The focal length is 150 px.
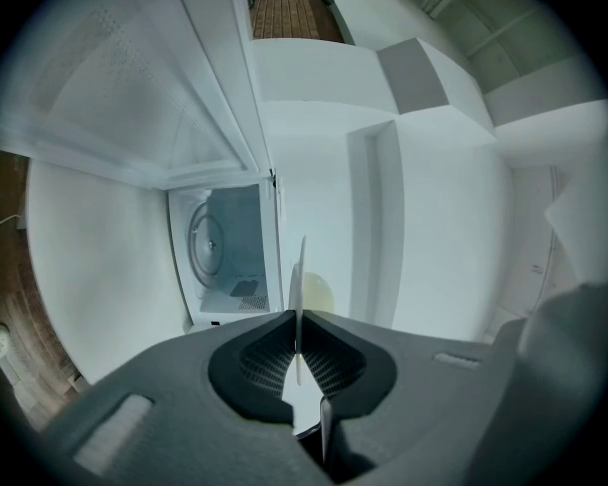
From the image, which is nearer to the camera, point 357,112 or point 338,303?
point 357,112

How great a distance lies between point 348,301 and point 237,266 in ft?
1.845

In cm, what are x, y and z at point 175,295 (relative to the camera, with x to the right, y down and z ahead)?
(-29.9, 12.5, 27.8)

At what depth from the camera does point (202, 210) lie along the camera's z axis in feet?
1.134

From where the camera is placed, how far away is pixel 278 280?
1.014ft

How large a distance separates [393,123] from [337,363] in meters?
0.768

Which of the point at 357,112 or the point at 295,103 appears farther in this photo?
the point at 357,112

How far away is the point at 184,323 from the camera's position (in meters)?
0.292

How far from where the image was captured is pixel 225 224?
506 mm

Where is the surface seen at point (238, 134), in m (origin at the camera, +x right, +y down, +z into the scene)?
(-0.064, -0.107, 0.121)

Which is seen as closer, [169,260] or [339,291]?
[169,260]

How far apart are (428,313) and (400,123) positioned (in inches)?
36.88

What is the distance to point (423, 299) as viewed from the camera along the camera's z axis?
2.029 feet

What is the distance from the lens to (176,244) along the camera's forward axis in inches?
10.61

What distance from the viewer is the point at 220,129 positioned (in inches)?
4.31

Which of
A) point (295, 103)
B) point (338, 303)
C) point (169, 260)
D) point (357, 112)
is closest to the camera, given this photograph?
point (169, 260)

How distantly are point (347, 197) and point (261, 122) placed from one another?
0.595m

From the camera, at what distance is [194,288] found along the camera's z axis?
299mm

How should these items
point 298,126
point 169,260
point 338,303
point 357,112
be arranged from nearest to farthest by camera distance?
point 169,260, point 357,112, point 298,126, point 338,303

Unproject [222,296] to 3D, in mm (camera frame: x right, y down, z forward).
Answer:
(-224, 150, 376)

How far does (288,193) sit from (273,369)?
2.008ft

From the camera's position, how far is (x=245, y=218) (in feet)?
1.726

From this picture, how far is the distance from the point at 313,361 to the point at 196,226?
372mm
